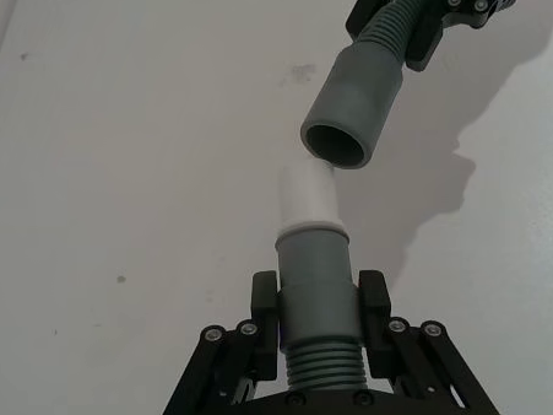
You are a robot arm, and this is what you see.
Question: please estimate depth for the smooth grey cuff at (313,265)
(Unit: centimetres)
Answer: ~14.5 centimetres

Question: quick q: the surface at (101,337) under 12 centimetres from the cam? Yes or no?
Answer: No

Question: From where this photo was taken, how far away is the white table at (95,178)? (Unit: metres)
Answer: ~0.278 metres

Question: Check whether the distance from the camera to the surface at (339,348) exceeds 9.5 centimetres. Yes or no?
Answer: Yes

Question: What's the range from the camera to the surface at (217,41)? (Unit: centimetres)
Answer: ~33.6 centimetres

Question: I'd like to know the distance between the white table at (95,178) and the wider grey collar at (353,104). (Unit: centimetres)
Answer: ~18.5 centimetres

